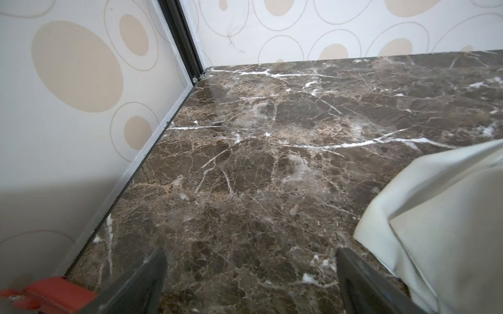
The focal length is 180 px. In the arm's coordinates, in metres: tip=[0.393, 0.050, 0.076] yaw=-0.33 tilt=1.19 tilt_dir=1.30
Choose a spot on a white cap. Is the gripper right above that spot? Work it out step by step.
White cap: pixel (435, 217)
Where the gripper would land: (261, 278)
Offset right in the image ≈ 0.127 m
Offset up in the image ≈ 0.025 m
Image right, in the arm's axes = (cos(yaw), sin(yaw)) = (cos(-0.33), sin(-0.33)) = (0.946, -0.324)
Image up, in the arm's axes = (-sin(yaw), cos(yaw)) = (0.324, 0.946)
Move = offset right × image right + offset up × image up = 0.127 × (0.946, -0.324) + 0.025 × (0.324, 0.946) = (0.128, -0.017) m
Target = tip + move = (0.393, 0.050) + (0.128, -0.017) = (0.521, 0.033) m
Distance to move = √(0.128² + (-0.017)²) = 0.129 m
Lined up (within 0.02 m)? 0.129 ≥ 0.02, so no
